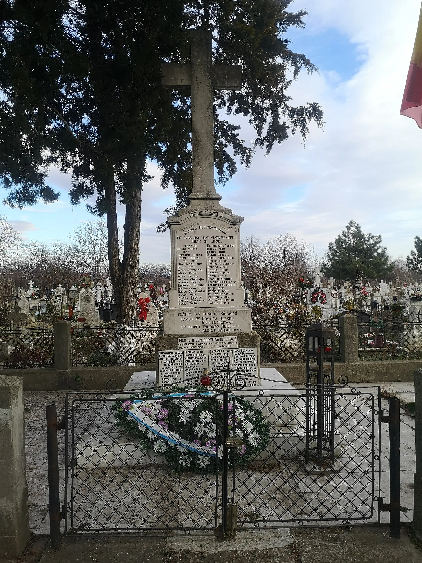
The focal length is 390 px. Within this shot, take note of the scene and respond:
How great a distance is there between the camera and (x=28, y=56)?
729 cm

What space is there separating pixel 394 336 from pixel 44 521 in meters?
11.9

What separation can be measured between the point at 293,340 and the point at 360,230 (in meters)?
29.8

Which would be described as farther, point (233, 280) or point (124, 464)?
point (233, 280)

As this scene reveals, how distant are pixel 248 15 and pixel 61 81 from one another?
5239mm

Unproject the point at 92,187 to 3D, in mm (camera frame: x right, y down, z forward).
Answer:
(-3110, -2470, 10258)

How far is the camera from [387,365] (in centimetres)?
839

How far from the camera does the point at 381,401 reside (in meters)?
6.93

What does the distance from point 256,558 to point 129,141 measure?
7798mm

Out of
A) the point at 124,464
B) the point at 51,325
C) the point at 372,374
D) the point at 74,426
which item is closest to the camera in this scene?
the point at 124,464

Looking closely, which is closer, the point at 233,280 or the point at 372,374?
the point at 233,280

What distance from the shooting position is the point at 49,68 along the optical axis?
753cm

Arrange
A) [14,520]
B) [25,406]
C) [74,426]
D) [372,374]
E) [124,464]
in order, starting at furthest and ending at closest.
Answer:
1. [372,374]
2. [25,406]
3. [74,426]
4. [124,464]
5. [14,520]

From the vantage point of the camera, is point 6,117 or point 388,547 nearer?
point 388,547

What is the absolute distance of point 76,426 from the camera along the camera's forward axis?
492cm

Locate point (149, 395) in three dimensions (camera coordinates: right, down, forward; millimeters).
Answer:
(-787, 1459, 5008)

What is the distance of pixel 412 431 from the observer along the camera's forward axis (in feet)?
18.0

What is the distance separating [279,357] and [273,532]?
6.31 m

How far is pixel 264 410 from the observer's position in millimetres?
5156

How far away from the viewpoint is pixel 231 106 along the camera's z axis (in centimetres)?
1208

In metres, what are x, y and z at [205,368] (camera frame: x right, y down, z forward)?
(-0.08, 1.32, 5.93)

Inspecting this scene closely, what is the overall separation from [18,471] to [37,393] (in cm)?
556

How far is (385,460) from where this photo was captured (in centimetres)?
466
